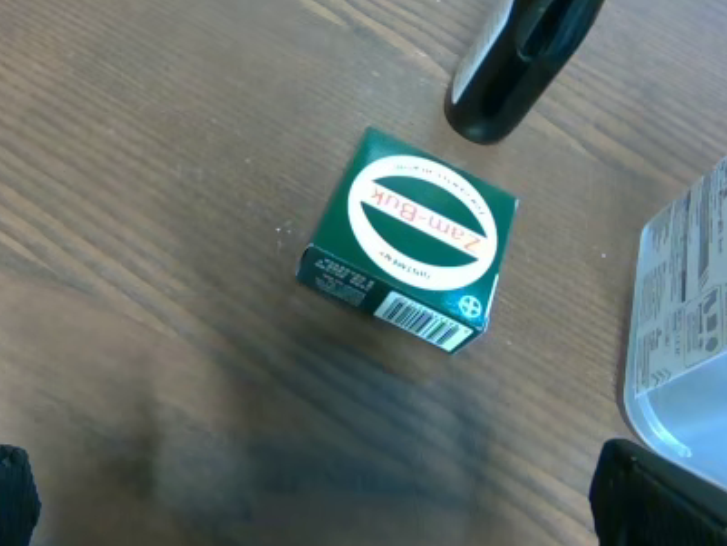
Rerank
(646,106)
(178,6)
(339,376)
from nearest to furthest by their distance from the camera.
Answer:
1. (339,376)
2. (178,6)
3. (646,106)

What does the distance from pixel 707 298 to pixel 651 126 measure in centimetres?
16.9

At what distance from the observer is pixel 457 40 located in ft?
1.008

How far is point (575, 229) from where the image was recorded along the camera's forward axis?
26.9 cm

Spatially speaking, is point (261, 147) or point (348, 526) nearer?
point (348, 526)

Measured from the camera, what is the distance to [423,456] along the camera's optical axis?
197mm

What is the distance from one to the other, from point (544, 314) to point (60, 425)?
0.179 m

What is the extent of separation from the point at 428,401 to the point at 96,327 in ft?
0.373

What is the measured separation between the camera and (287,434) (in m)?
0.186

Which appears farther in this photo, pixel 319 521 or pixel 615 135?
pixel 615 135

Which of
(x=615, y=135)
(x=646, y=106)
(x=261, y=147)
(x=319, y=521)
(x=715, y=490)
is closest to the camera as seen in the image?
(x=715, y=490)

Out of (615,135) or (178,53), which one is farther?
(615,135)

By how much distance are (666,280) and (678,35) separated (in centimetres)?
23.3

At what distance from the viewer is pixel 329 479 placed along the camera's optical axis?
18.3cm

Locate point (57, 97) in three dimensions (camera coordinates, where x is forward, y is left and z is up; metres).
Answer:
(0.216, 0.119, 0.068)

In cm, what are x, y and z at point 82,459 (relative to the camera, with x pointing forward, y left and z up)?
(16.2, 8.1, -5.4)

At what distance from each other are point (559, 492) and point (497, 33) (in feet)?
0.567

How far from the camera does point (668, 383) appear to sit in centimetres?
19.6

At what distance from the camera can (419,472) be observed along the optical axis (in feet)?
0.637

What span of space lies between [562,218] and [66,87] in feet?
0.707

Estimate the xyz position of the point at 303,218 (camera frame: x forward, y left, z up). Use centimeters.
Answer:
(22.6, 2.4, 2.1)

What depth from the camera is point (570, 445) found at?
0.712ft

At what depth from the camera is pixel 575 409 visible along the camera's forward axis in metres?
0.225
